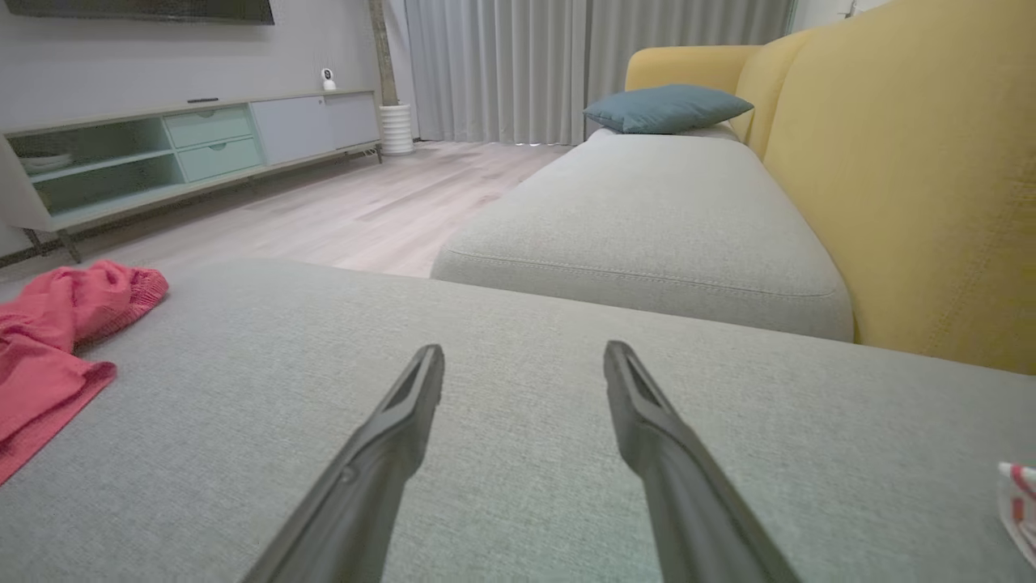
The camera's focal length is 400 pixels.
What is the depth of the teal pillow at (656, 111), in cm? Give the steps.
Actual size ≈ 50.5 cm
Edge pixels: (596, 121), (739, 98)
Apparent size = sqrt((739 - 596)^2 + (121 - 98)^2) = 145 px
Depth = focal length * actual size / apparent size = 400 * 50.5 / 145 = 139.3 cm
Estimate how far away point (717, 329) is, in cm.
31.4
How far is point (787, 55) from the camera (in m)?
1.184
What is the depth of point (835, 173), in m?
0.618
